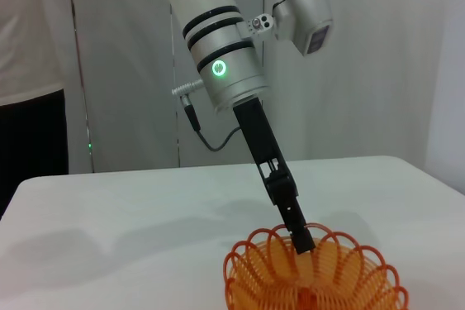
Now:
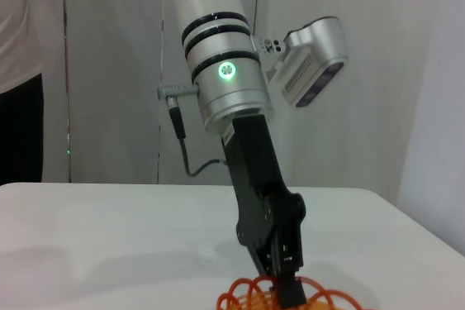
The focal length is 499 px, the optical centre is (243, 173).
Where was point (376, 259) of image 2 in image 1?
[406, 224]
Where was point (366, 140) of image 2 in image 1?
[387, 105]
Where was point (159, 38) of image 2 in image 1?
[169, 23]
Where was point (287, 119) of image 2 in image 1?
[304, 93]
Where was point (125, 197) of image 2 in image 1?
[146, 182]
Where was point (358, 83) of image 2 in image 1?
[374, 48]
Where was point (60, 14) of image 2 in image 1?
[68, 8]
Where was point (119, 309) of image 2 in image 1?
[149, 290]
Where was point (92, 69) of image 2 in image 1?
[105, 61]
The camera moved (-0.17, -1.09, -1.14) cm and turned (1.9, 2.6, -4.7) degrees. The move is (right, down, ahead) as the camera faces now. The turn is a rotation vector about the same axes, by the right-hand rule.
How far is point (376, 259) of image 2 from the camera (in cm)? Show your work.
Match in image 1: (406, 224)
Lens distortion: small
Without the rotation = (406, 224) rotated by (-1.9, -2.6, 4.7) degrees = (377, 252)
Shift in y = 252 - 259 = -7 px, too small to triangulate
Depth ~ 62.1 cm
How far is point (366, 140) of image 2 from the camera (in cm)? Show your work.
Match in image 1: (387, 105)
Lens distortion: small
Without the rotation = (387, 105) rotated by (-1.9, -2.6, 4.7) degrees = (367, 133)
Shift in y = 133 - 140 = -7 px, too small to triangulate
Depth ~ 101.5 cm
